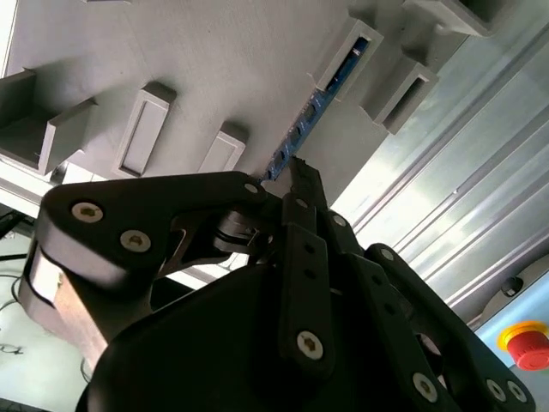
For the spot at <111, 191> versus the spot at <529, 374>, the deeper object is the spot at <529, 374>.
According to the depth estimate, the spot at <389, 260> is 0.121 metres from the camera.
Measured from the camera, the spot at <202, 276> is 0.282 metres away.
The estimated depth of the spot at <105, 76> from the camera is 0.188 metres.
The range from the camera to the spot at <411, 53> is 0.181 metres.
